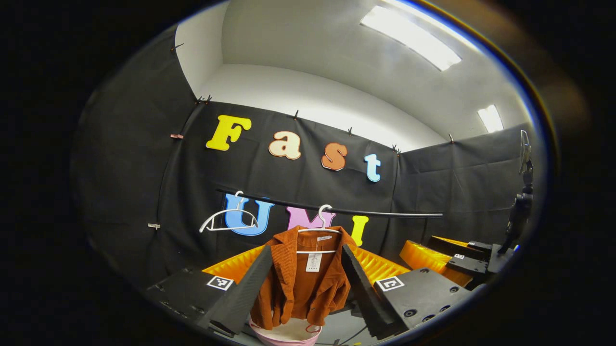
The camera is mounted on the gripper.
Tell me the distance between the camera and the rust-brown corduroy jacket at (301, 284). 42.1 cm.
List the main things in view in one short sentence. There are colourful letters, black curtains, a rail, white hangers, a brown jacket, a pink-rimmed container, gripper jaws and ceiling lights.
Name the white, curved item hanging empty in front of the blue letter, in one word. Hanger
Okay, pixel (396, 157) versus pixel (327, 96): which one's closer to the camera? Pixel (396, 157).
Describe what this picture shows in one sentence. A fisheye view shows a gripper's jaws around a rust-brown jacket on a white hanger, in front of black curtains with colourful letters on them.
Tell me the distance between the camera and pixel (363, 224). 106.5 cm.
